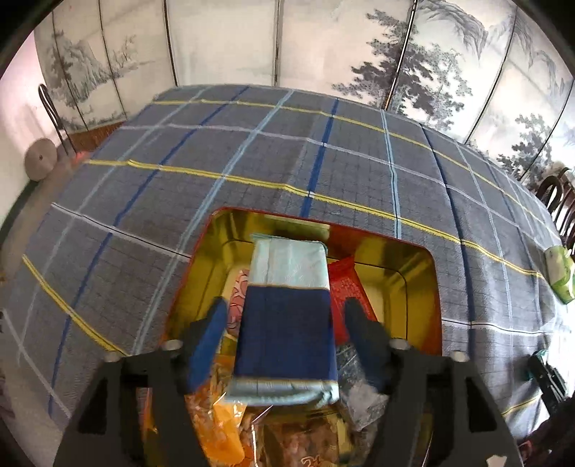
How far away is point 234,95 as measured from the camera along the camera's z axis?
38.6 cm

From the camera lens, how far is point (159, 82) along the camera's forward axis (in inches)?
29.79

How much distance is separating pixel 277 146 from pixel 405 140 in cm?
24.5

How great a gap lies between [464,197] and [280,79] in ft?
2.89

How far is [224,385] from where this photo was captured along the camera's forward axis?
0.10 m

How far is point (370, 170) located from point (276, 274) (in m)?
0.21

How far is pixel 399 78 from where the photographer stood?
0.61 metres

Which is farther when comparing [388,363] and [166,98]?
[166,98]

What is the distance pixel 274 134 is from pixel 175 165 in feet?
0.48

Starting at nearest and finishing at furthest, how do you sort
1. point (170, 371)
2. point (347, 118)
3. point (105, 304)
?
point (170, 371)
point (105, 304)
point (347, 118)

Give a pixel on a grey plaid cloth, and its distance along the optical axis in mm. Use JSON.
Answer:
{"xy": [252, 151], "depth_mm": 273}

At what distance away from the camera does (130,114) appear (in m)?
0.94

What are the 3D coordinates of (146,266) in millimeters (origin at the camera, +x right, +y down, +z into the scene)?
(-133, 21, 180)

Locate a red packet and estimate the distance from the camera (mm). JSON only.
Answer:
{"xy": [347, 287], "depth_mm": 167}

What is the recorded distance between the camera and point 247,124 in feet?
1.02

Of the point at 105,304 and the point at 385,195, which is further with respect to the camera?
the point at 385,195

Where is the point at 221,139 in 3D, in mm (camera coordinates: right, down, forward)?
(-95, -152, 287)

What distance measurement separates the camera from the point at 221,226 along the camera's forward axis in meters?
0.16

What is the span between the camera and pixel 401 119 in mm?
388

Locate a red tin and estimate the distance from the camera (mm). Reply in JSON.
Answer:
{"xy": [433, 289], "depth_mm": 135}
